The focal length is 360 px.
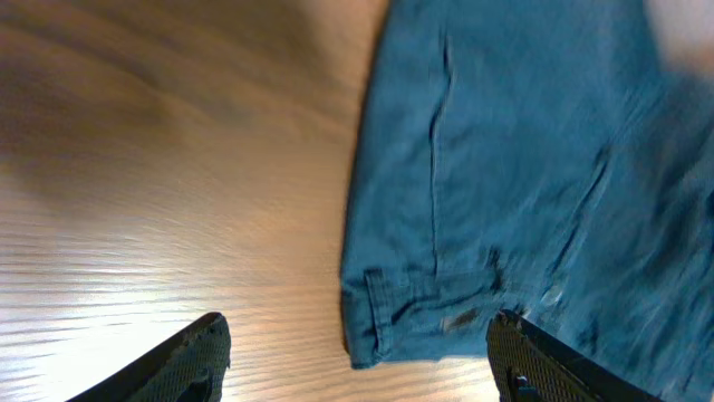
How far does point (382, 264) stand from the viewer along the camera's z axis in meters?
0.223

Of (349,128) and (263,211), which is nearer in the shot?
(263,211)

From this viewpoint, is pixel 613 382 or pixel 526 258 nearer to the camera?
pixel 613 382

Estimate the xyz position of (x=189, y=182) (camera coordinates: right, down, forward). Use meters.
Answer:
(-0.073, -0.008, 0.154)

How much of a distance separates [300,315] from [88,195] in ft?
0.366

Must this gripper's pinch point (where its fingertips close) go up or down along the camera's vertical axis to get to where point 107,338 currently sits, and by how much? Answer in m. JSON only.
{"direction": "down", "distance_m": 0.021}

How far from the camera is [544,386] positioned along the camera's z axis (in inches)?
2.82

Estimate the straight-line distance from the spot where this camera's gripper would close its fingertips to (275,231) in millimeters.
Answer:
96

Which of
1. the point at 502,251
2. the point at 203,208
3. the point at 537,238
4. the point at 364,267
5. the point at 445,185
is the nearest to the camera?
the point at 203,208

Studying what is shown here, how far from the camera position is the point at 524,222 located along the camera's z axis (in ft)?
0.986

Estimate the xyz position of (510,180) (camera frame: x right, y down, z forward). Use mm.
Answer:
(118, -17, 283)

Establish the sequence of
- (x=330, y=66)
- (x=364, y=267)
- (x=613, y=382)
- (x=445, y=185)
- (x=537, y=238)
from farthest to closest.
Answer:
(x=537, y=238)
(x=445, y=185)
(x=364, y=267)
(x=330, y=66)
(x=613, y=382)

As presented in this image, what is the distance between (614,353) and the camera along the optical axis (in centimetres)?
41.1

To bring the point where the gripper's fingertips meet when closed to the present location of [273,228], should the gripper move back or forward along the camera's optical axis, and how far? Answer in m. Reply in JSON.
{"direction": "forward", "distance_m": 0.084}

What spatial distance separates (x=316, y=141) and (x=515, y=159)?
175 mm

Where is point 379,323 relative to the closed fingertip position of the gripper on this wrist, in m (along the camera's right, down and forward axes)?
(0.013, 0.042, 0.132)

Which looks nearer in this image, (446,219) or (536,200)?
(446,219)

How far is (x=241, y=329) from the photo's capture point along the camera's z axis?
17.6 cm

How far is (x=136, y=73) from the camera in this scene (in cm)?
13.8

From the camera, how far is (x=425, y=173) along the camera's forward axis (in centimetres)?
23.4

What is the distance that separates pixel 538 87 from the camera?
0.940 ft

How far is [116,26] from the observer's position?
0.133 metres

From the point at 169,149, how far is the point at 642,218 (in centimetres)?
48.9

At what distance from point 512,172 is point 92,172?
10.50 inches

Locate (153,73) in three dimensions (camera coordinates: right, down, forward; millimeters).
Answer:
(-81, -51, 141)

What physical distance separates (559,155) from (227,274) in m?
0.288

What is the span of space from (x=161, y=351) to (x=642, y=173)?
49.4cm
